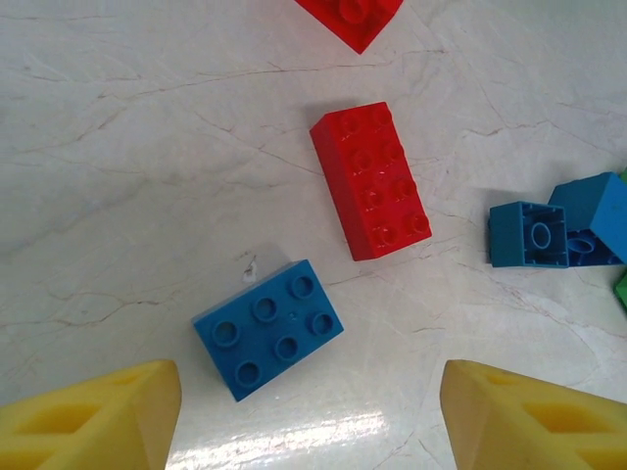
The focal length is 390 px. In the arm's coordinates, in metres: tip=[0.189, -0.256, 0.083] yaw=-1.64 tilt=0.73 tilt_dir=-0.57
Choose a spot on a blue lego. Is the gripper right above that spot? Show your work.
Blue lego: pixel (270, 325)
Where the gripper would land: (258, 357)
Error right in the image ≈ 0.005 m
Error up in the image ≈ 0.011 m
Image right, in the arm's axes = (cos(yaw), sin(yaw)) = (cos(-1.64), sin(-1.64)) = (-0.069, -0.998)
Image up, in the arm's axes = (-sin(yaw), cos(yaw)) = (0.998, -0.069)
Move = error right × image right + error up × image up = 0.005 × (-0.069, -0.998) + 0.011 × (0.998, -0.069) = (0.011, -0.006) m
New position = tip + move = (0.189, -0.256) + (0.011, -0.006) = (0.200, -0.262) m
Distance to move = √(0.011² + (-0.006)²) = 0.013 m
Lined up (within 0.02 m)? 0.013 < 0.02, so yes
